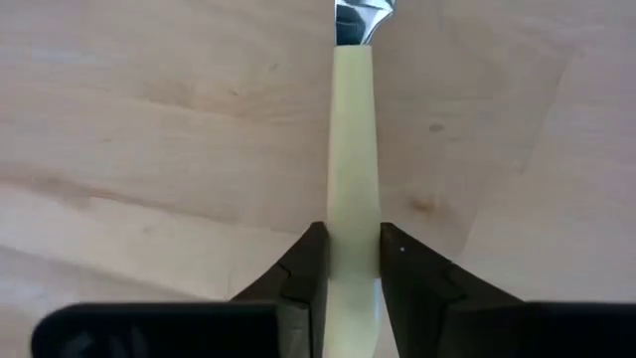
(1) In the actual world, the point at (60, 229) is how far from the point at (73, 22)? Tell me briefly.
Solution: Approximately 99 mm.
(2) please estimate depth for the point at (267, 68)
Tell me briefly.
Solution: 116 mm from the camera.
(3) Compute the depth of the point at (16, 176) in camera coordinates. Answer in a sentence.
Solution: It's 152 mm away.
